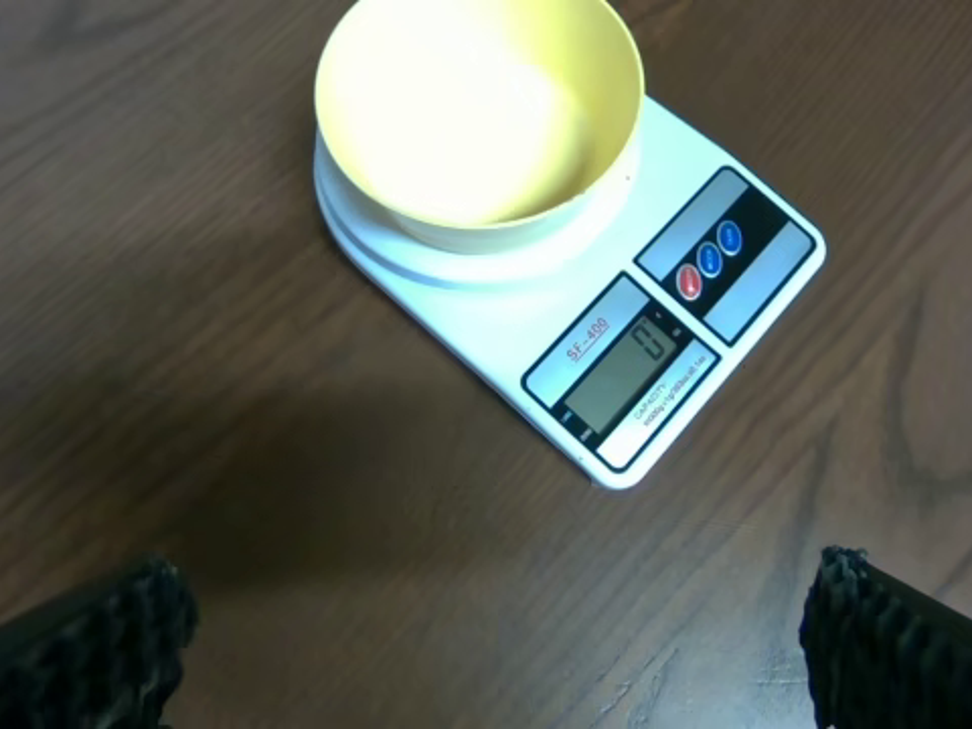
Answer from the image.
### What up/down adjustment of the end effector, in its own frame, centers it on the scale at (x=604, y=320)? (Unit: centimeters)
Move 3.2 cm down.

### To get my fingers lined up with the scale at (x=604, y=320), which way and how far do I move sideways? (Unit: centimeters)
Around 4.2 cm to the right.

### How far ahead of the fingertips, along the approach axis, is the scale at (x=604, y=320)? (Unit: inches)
It's 7.2 in.

